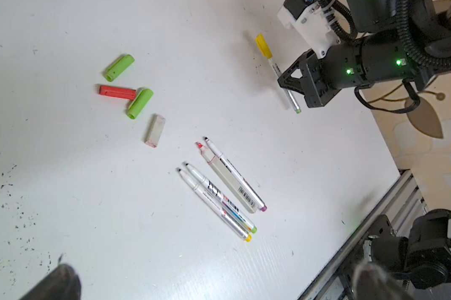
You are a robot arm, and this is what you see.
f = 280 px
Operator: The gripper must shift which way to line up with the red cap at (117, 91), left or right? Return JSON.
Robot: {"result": "left"}
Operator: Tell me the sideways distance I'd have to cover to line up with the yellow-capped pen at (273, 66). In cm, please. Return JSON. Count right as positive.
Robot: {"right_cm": 10.0}
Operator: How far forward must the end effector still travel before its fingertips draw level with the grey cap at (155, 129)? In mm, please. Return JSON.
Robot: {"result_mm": 237}
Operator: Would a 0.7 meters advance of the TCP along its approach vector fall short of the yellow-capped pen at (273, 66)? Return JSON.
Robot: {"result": false}
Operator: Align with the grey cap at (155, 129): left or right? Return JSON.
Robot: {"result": "left"}
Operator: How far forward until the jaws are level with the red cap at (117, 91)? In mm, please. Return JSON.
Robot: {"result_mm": 240}
